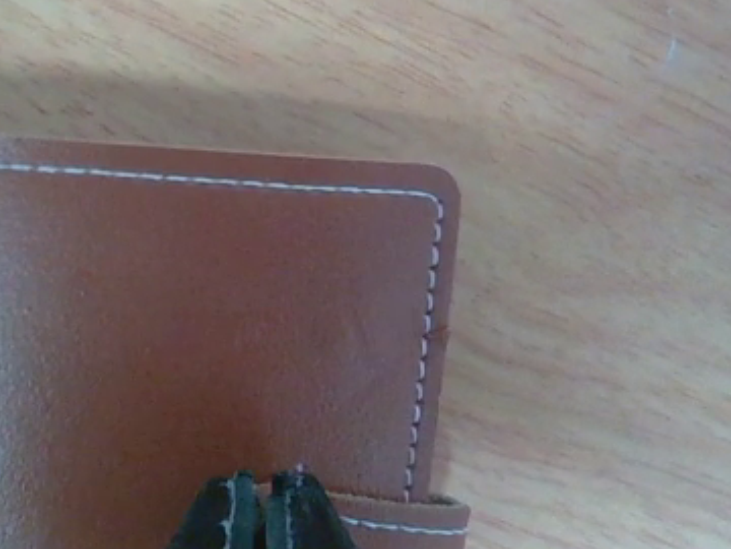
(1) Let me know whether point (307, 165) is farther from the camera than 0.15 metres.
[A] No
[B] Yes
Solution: A
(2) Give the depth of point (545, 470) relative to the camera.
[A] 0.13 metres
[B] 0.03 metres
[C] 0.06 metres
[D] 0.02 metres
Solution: A
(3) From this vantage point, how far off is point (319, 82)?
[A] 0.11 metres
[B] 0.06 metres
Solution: A
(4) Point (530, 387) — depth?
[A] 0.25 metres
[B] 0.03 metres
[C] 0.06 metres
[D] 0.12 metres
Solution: D
